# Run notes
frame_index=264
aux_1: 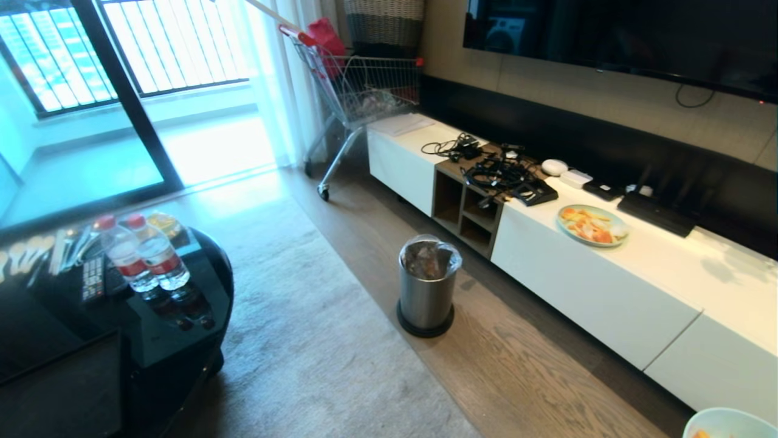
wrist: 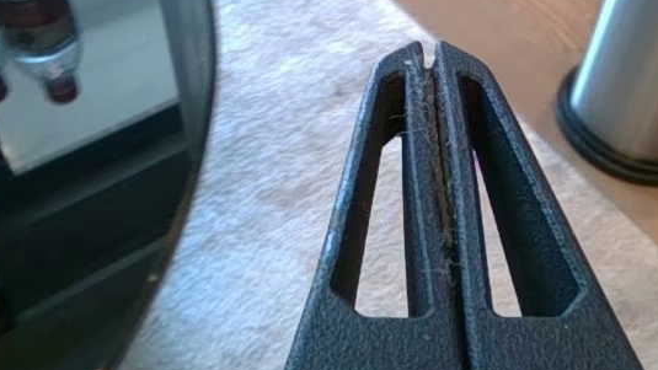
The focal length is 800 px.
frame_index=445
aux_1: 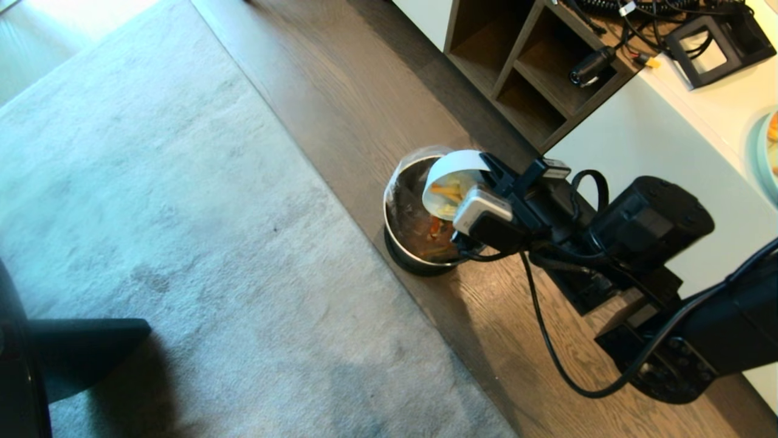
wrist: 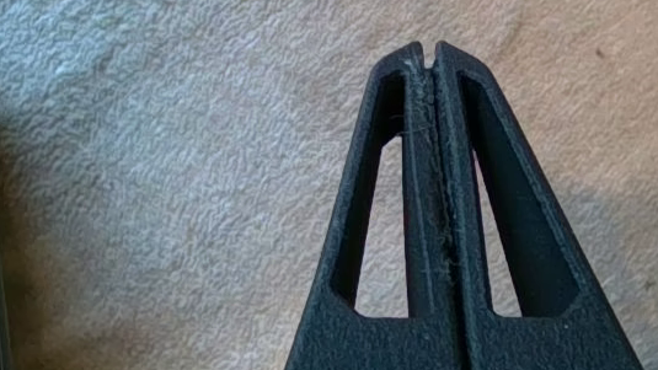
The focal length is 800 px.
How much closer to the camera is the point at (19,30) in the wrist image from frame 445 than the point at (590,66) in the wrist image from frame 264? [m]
0.345 m

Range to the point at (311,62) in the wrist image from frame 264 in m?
1.144 m

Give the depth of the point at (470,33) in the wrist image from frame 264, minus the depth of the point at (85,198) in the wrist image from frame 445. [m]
0.538 m

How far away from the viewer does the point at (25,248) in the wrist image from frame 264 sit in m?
0.404 m

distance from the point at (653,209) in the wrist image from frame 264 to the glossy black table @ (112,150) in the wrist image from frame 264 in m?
0.754 m

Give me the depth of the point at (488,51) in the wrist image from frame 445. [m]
0.623 m

